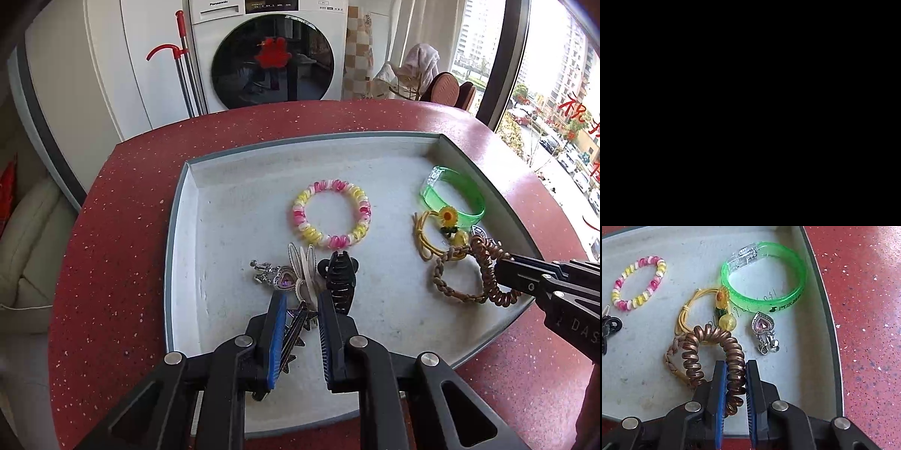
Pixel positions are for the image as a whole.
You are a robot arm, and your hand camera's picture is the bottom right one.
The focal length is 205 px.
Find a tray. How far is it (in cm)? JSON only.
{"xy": [822, 301], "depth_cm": 13.2}
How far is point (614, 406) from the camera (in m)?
0.140
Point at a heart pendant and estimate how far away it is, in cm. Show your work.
Position in the image: (764, 331)
Edge pixels: (758, 312), (770, 350)
Apparent size = sqrt((770 - 758)^2 + (350 - 312)^2) = 40 px
Actual size ≈ 3.1 cm
Distance = focal length * actual size / apparent size = 205 * 3.1 / 40 = 15.9 cm
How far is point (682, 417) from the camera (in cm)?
6.9
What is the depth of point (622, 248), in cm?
23.5
